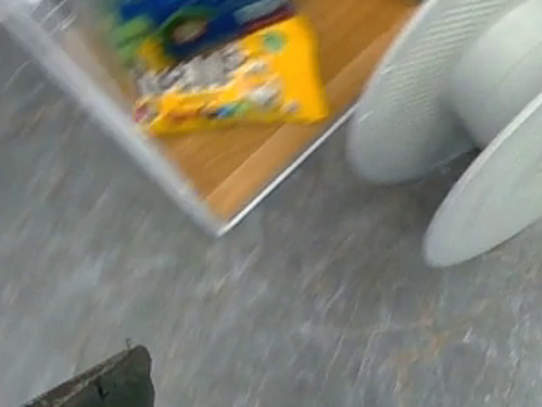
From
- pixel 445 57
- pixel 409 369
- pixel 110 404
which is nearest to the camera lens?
pixel 110 404

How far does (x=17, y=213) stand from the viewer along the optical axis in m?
0.522

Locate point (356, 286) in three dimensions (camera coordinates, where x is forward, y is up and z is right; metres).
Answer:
(0.451, -0.053, 0.054)

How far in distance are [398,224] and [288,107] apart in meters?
0.104

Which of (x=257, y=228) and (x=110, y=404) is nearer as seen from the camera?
(x=110, y=404)

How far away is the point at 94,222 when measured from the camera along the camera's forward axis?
1.663 ft

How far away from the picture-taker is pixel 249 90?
474 millimetres

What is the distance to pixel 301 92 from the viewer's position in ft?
1.555

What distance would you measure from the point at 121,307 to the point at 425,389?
8.03 inches

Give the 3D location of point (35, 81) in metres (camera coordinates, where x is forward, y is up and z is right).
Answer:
(0.558, 0.087, -0.169)

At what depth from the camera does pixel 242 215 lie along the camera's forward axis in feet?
1.581

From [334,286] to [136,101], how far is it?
0.174 meters

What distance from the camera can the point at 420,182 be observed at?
1.534ft

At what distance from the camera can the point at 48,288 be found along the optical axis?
0.497 metres

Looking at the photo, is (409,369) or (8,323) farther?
(8,323)

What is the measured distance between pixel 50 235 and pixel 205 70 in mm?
156

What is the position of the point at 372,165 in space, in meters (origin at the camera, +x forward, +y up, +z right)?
(0.385, 0.020, 0.055)

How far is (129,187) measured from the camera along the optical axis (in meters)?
0.511

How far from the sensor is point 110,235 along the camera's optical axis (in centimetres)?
50.1

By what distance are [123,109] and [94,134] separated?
50mm

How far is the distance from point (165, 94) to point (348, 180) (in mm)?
128

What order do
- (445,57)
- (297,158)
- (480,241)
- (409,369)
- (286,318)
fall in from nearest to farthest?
(445,57) < (480,241) < (409,369) < (286,318) < (297,158)
